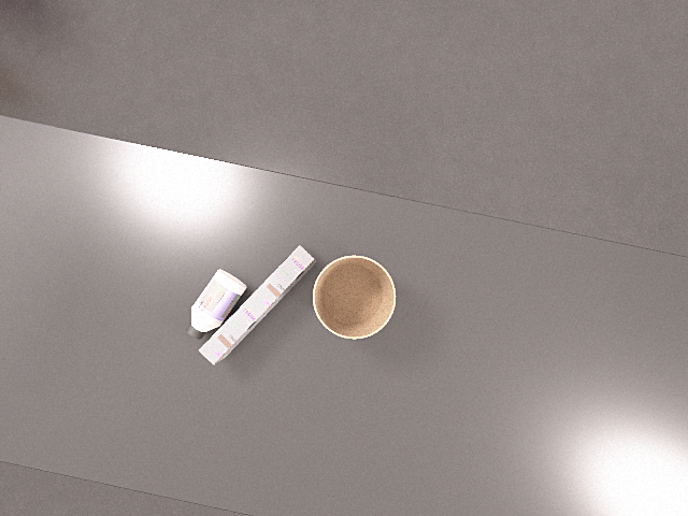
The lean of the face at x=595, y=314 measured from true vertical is 90°.
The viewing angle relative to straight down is 3°.
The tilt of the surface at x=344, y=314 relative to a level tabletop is 0°.
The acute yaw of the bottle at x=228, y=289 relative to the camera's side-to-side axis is 56°.
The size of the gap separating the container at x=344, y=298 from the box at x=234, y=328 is 1 in.
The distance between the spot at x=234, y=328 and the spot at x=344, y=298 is 8 in.
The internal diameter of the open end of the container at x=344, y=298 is 5 in.
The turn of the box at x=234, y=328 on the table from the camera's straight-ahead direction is 44°.
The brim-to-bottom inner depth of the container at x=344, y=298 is 4 in.
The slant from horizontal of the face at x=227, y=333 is 0°.
